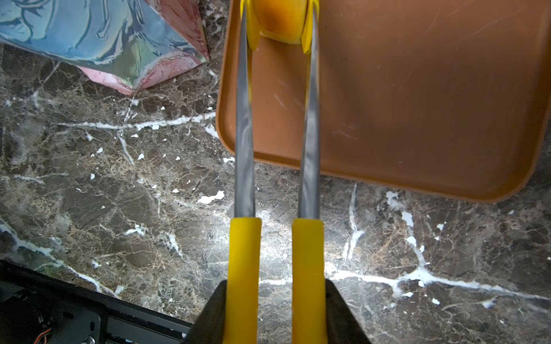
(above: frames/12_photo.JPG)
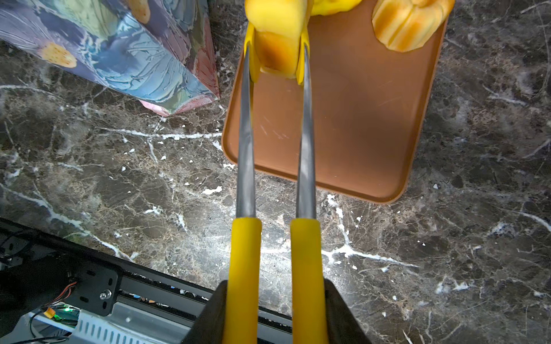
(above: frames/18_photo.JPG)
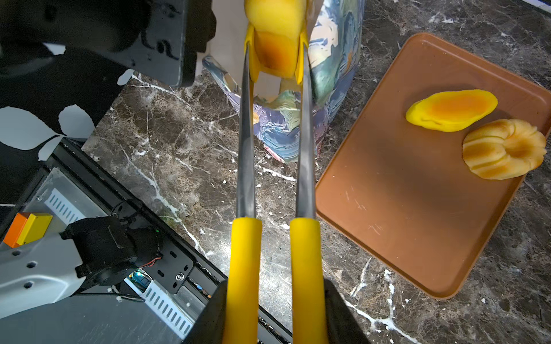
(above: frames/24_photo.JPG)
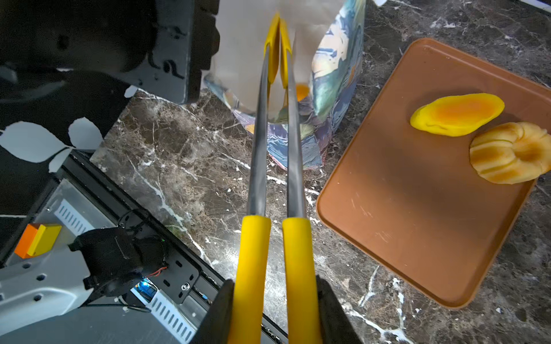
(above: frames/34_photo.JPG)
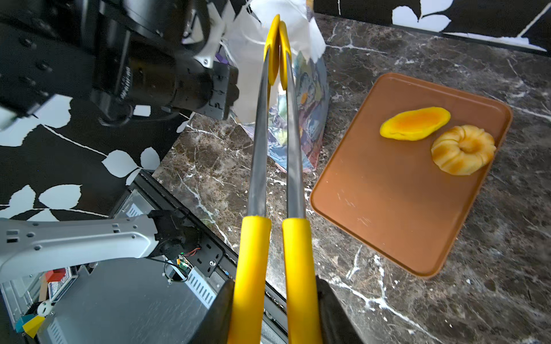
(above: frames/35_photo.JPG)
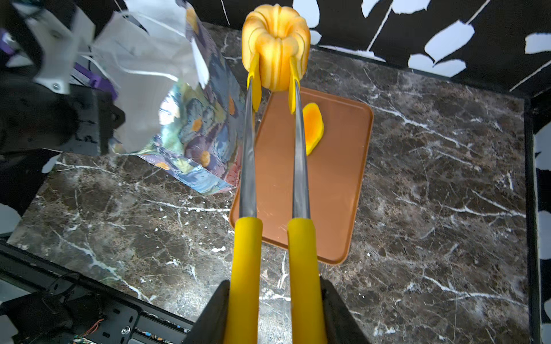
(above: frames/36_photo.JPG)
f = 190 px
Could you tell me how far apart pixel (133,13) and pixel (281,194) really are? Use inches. 15.3 inches
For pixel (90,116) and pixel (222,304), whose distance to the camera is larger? Pixel (90,116)
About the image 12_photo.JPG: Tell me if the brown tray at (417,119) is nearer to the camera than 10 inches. Yes
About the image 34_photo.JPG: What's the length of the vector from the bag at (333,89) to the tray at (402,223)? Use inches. 11.3 inches
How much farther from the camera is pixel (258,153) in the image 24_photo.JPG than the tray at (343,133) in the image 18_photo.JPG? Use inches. 3.9 inches
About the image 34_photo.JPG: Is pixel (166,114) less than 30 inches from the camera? Yes
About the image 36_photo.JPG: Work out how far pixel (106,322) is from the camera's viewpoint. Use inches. 15.4 inches
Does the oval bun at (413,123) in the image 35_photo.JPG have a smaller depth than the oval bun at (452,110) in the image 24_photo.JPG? No
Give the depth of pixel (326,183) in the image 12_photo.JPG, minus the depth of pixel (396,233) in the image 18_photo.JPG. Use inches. -3.5 inches
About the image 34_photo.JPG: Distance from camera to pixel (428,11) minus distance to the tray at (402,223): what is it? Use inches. 2.0 inches
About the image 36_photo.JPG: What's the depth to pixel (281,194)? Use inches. 17.7 inches
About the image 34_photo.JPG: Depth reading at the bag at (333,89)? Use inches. 5.8 inches
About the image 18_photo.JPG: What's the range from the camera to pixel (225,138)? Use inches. 11.5 inches
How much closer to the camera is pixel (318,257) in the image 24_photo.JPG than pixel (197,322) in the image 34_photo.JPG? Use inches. 11.2 inches
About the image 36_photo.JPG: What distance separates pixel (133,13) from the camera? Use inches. 11.4 inches
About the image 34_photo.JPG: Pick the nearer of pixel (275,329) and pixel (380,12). Pixel (275,329)
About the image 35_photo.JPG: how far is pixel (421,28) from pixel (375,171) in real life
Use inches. 16.3 inches
